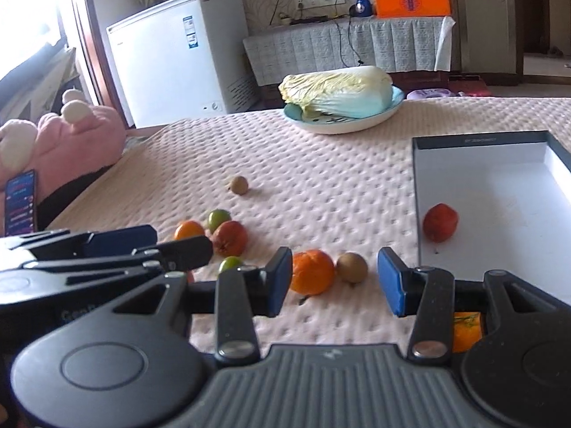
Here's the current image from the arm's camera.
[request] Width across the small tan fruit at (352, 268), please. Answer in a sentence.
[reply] That'd be about 2.4 cm.
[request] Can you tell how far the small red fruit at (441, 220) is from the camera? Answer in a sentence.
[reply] The camera is 26.2 cm from the small red fruit at (441, 220).
